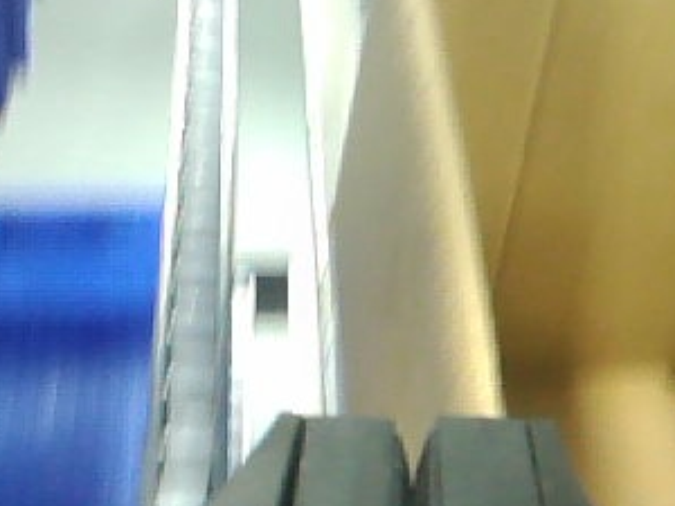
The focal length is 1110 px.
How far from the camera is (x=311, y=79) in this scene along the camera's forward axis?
633 millimetres

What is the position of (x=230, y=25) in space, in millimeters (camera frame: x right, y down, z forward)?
(-71, -152, 754)

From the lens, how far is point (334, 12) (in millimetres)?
693

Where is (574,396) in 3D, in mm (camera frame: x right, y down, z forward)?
(103, 63, 485)

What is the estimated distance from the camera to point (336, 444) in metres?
0.111

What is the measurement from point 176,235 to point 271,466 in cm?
51.8

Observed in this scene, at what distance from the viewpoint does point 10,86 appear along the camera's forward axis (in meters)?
0.646

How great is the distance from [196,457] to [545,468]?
420 millimetres

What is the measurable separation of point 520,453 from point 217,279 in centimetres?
49.3

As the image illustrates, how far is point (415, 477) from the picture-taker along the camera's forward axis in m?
0.111

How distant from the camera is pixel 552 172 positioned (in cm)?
39.6

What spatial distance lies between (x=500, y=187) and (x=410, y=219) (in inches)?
4.74

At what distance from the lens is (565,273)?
43.7cm

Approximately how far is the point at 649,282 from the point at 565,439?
0.077m

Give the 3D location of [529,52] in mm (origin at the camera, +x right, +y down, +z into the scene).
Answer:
(61, -64, 354)

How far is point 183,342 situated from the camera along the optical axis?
559 millimetres

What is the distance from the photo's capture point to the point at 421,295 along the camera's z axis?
26.6cm

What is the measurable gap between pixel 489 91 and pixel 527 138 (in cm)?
2.8
